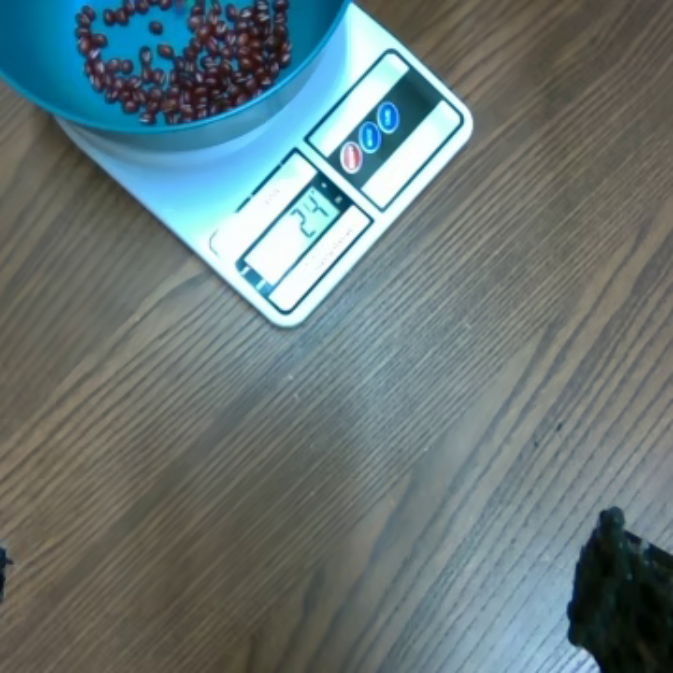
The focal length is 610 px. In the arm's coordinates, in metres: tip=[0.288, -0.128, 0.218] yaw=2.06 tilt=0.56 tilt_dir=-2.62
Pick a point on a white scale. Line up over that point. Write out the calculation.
White scale: at (324, 214)
Going straight down, the gripper lands at: (306, 448)
Offset right in the image ~ 0.009 m
Offset up in the image ~ 0.120 m
Image right, in the arm's axes = (cos(yaw), sin(yaw)) = (cos(2.06), sin(2.06)) = (-0.470, 0.883)
Image up, in the arm's axes = (-sin(yaw), cos(yaw)) = (-0.883, -0.470)
Move = offset right * image right + offset up * image up = 0.009 * (-0.470, 0.883) + 0.120 * (-0.883, -0.470) = (-0.110, -0.048) m
Target = tip + move = (0.288, -0.128) + (-0.110, -0.048) = (0.178, -0.176) m
Distance to move = sqrt((-0.110)**2 + (-0.048)**2) = 0.120 m
Lined up to begin with (within 0.02 m)? 0.120 >= 0.02, so no
